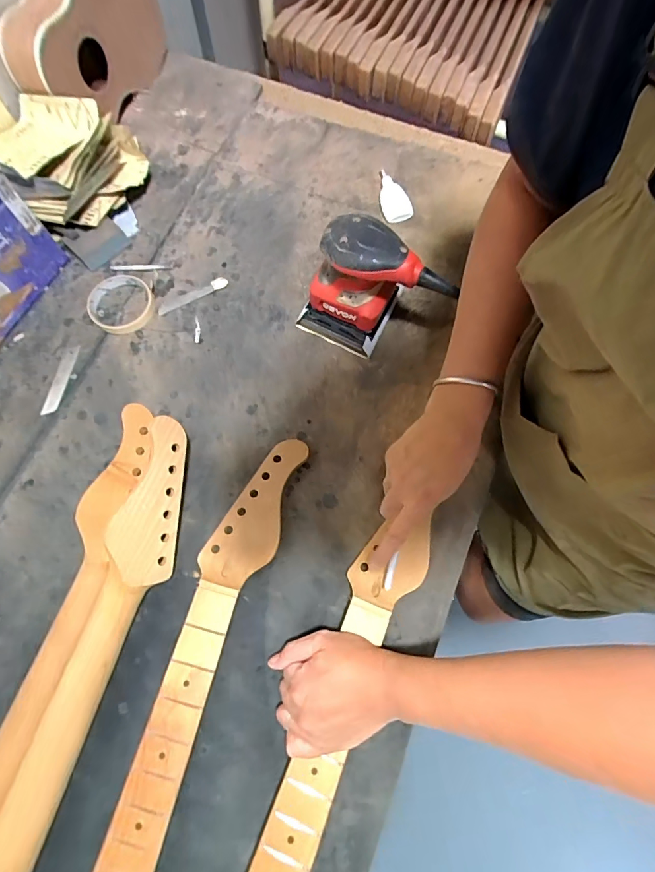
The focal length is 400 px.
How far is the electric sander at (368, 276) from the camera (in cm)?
48.8
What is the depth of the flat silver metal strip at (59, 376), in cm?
51.6
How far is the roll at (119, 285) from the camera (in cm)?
54.1
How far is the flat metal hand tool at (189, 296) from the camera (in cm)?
55.4
